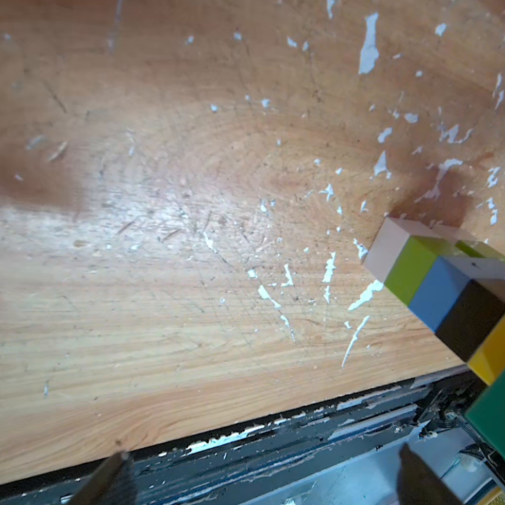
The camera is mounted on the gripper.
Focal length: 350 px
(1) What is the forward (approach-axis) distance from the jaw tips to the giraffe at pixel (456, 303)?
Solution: 0.075 meters.
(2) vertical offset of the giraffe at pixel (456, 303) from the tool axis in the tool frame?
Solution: 0.003 meters up.
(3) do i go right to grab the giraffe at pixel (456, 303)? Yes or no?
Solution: Yes.
